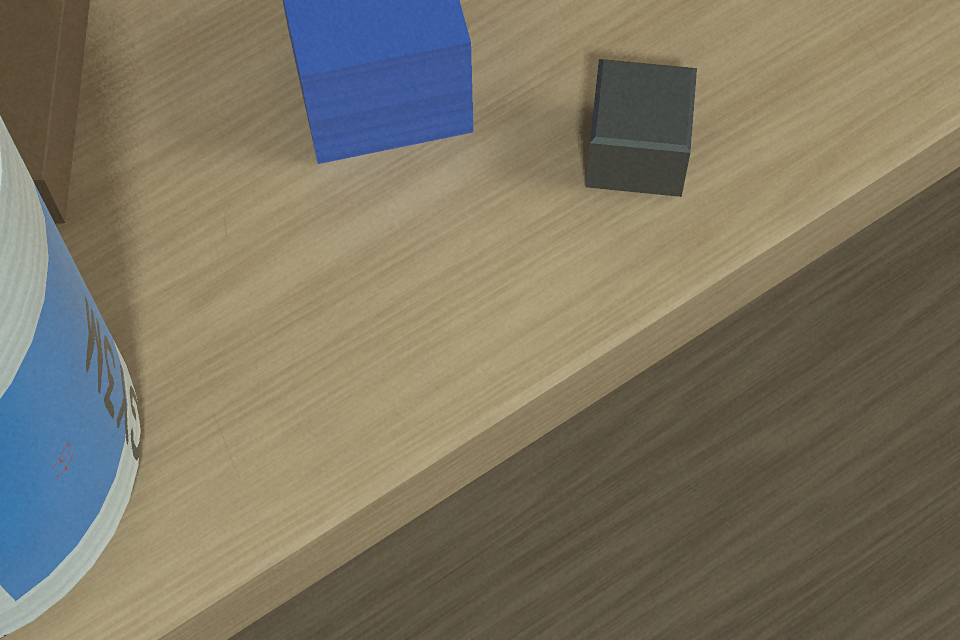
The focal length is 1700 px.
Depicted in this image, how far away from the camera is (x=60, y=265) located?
0.937 ft

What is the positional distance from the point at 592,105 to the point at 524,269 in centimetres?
4.4

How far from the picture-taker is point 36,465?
0.289 metres

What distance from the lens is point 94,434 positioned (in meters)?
0.310

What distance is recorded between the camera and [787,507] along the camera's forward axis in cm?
128.9

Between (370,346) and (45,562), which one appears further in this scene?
(370,346)

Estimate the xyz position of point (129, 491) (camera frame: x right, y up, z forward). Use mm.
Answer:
(-70, -34, 339)

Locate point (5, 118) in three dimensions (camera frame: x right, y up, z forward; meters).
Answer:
(-0.101, 0.043, 0.361)

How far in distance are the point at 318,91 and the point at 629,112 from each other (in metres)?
0.066

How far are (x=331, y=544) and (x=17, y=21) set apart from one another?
0.134 m

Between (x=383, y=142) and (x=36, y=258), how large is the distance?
0.403 feet

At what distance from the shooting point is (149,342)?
36.1 centimetres

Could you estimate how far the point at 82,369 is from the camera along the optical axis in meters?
0.297

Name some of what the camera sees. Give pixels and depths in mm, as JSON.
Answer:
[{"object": "block", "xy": [641, 127], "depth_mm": 357}]

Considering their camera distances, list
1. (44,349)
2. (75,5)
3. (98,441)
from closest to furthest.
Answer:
1. (44,349)
2. (98,441)
3. (75,5)

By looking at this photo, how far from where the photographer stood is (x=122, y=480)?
0.333 meters

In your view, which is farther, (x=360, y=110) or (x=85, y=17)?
(x=85, y=17)

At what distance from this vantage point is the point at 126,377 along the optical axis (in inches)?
13.36
